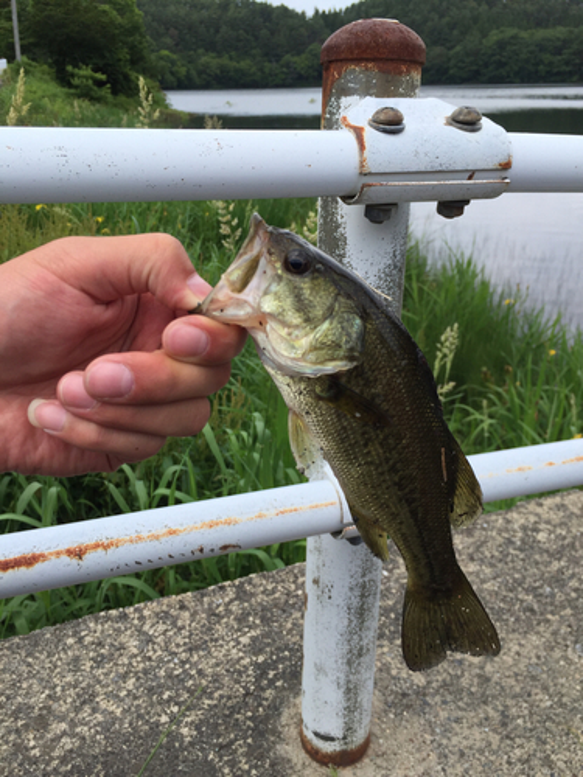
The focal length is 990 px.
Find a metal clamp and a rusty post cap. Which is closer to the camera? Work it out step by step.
Metal clamp: pixel (426, 153), depth ~ 75.3 cm
Rusty post cap: pixel (373, 42), depth ~ 86.5 cm
Compare the depths: 75.3 < 86.5
Closer to the camera: metal clamp
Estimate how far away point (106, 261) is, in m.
0.847
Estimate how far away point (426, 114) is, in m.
0.766
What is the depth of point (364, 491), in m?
0.753
